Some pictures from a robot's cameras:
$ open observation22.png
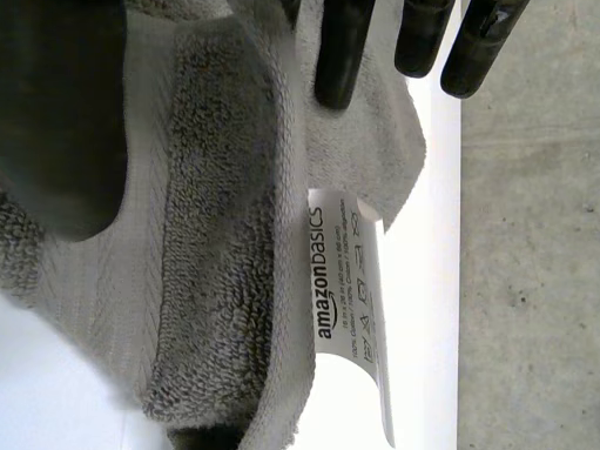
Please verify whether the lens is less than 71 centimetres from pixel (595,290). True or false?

true

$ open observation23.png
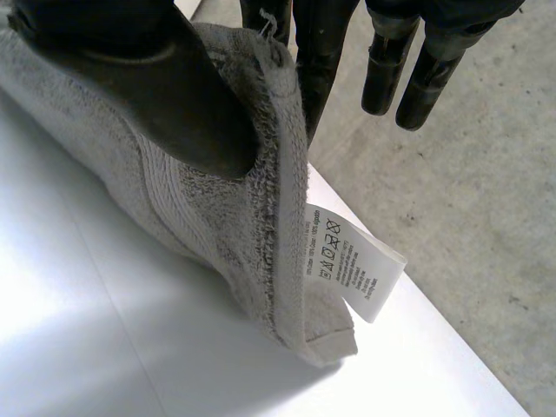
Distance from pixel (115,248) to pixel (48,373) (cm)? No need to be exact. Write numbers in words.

ten centimetres

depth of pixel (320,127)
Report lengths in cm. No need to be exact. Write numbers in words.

seventy-four centimetres

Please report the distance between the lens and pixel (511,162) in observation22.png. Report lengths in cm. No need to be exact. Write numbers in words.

sixty-three centimetres

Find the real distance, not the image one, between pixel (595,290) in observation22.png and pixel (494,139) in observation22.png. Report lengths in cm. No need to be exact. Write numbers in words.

twenty-three centimetres

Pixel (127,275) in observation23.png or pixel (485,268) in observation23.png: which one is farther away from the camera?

pixel (485,268) in observation23.png

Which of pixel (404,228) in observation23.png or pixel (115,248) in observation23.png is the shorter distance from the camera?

pixel (115,248) in observation23.png

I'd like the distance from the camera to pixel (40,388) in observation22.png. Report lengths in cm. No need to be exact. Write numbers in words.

fourteen centimetres

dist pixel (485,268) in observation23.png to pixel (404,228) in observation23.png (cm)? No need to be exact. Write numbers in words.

fourteen centimetres

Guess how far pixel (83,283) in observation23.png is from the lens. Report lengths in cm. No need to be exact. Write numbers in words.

twenty-one centimetres

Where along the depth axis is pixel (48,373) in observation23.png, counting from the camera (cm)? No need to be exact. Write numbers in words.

sixteen centimetres

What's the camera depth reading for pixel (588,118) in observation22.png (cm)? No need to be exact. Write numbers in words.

fifty-nine centimetres

